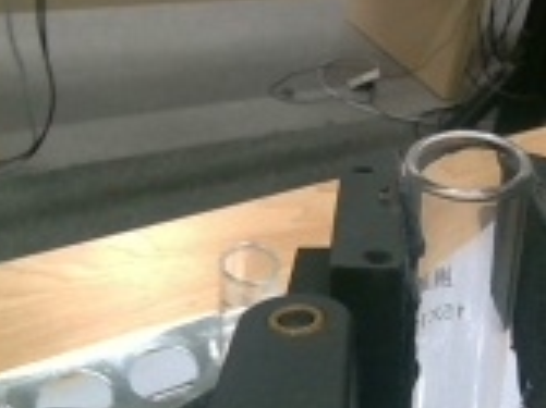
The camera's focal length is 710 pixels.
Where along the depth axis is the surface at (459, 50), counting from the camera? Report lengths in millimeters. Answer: Roughly 1830 millimeters
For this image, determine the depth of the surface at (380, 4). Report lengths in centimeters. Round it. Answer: Roughly 213 centimeters
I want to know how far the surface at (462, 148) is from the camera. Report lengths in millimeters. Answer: Roughly 95 millimeters
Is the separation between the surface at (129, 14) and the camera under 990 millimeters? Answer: No
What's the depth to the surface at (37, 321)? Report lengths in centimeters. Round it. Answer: Roughly 34 centimeters
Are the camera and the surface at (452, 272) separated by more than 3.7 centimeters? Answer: Yes
